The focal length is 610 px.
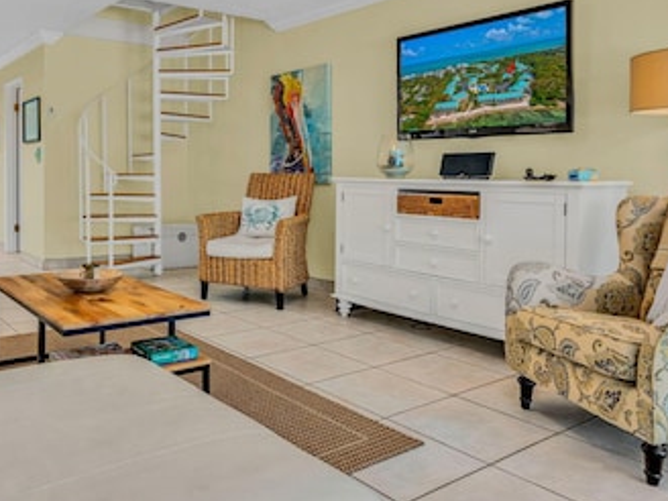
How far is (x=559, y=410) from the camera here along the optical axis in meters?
2.89

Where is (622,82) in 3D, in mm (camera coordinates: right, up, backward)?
(1484, 909, -3524)

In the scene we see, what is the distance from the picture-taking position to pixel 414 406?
283 centimetres

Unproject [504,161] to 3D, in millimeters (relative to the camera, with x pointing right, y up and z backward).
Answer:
(1015, 567, -4032)

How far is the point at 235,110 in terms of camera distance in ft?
19.1

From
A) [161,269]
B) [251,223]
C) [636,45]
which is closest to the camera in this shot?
[636,45]

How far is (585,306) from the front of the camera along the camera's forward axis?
2.84 m

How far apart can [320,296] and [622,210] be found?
249 cm

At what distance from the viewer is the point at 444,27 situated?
4.13 meters

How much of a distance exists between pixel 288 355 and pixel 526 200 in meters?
1.50

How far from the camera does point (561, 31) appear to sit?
11.9 feet

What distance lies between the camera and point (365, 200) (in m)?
4.19

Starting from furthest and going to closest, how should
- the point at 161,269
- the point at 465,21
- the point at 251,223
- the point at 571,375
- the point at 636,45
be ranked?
the point at 161,269, the point at 251,223, the point at 465,21, the point at 636,45, the point at 571,375

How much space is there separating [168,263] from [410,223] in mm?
2929

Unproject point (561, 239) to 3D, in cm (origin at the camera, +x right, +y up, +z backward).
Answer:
(109, 8, -335)

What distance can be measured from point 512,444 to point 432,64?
2582mm

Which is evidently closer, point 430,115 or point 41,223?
point 430,115

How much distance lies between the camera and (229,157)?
5.95 meters

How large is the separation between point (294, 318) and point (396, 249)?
0.83m

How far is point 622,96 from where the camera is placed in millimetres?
3524

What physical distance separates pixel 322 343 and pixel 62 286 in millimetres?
1576

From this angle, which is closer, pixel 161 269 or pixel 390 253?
pixel 390 253

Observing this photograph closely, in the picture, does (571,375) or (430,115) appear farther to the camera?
(430,115)
